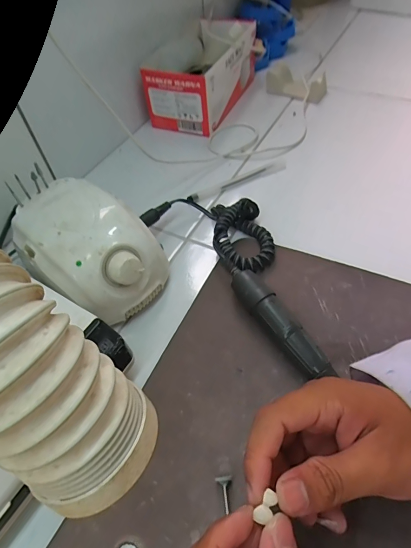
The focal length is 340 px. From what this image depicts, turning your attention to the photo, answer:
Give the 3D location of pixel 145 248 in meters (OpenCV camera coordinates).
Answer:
(-0.057, -0.024, 0.325)

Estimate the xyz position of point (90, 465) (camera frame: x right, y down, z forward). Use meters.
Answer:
(-0.047, 0.079, 0.142)

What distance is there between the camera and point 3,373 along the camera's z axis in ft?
0.39

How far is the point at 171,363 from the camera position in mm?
307

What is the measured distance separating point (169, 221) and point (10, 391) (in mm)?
314

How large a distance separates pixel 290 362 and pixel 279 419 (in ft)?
0.37

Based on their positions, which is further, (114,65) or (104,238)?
(114,65)

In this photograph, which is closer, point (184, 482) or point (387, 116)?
point (184, 482)

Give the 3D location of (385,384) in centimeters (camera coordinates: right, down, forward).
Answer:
(11.2, 6.9, 21.6)

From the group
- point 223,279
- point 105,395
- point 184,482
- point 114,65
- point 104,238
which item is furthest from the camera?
point 114,65

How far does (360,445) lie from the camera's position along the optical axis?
0.610ft

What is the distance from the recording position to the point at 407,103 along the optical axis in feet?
1.79

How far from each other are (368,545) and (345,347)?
0.14 metres

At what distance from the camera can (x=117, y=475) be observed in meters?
0.15

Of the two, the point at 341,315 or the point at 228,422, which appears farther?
the point at 341,315

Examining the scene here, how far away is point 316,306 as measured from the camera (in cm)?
33.0

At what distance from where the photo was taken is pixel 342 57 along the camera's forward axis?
84.2 cm

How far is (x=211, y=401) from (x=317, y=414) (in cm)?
11.1

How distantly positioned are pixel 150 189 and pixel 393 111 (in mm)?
416

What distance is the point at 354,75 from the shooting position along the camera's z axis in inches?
34.36

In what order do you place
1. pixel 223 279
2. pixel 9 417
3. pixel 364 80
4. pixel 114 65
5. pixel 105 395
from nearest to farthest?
pixel 9 417, pixel 105 395, pixel 223 279, pixel 114 65, pixel 364 80

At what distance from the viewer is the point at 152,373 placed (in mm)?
301

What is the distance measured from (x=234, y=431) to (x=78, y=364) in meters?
0.17
